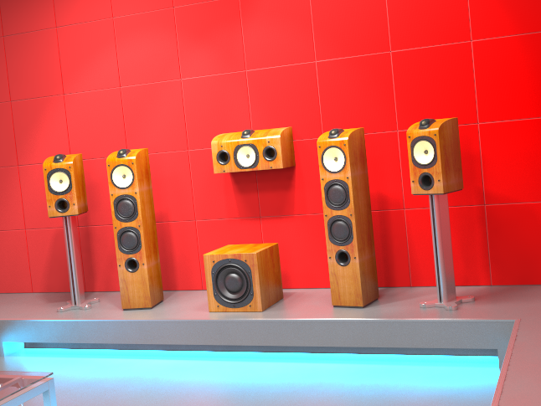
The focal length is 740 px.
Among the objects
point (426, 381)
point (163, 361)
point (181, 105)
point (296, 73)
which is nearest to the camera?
point (426, 381)

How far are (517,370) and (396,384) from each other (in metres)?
0.83

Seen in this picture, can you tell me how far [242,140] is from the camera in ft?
15.8

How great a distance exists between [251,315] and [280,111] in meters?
1.38

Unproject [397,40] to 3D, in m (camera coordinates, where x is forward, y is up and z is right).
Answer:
(4.58, 1.02, 0.79)

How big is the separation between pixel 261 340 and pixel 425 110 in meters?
1.72

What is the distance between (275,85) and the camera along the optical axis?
493cm

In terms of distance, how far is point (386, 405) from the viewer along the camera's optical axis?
3462 mm

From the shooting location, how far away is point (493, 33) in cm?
435

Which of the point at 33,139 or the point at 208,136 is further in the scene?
the point at 33,139

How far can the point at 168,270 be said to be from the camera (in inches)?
213

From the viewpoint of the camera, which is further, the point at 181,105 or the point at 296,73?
the point at 181,105

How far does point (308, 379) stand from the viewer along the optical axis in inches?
155

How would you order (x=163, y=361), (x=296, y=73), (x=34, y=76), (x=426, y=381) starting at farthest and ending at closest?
(x=34, y=76) → (x=296, y=73) → (x=163, y=361) → (x=426, y=381)

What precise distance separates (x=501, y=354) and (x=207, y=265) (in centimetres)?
180

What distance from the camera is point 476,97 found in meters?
4.44

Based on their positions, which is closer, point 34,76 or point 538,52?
point 538,52

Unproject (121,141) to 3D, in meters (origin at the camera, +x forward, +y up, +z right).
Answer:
(5.44, 0.45, -1.09)

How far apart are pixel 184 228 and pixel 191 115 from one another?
81cm

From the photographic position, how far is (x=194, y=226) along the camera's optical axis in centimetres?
529

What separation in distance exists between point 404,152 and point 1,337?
2923mm

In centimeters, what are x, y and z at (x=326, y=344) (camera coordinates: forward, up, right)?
(415, -79, 31)

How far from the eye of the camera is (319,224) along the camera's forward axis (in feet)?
16.2
